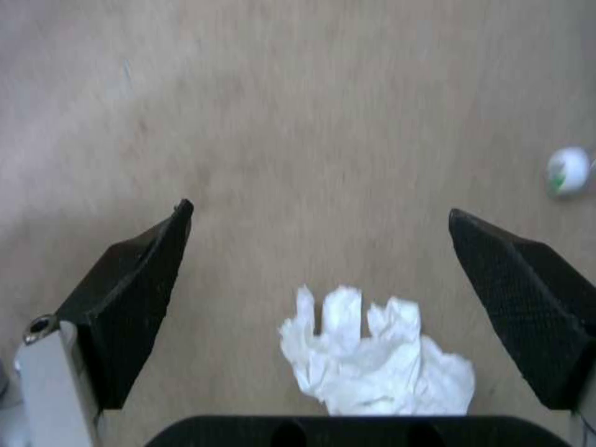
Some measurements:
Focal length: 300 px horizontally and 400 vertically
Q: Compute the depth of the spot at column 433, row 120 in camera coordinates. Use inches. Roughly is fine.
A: 13 inches
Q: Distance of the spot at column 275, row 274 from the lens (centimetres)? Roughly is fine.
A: 27 centimetres
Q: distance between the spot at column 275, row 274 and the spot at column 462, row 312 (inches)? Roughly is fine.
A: 6 inches
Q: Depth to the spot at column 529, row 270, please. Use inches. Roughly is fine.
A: 3 inches
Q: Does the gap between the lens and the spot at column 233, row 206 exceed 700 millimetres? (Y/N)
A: N
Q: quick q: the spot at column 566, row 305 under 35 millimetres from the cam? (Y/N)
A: N
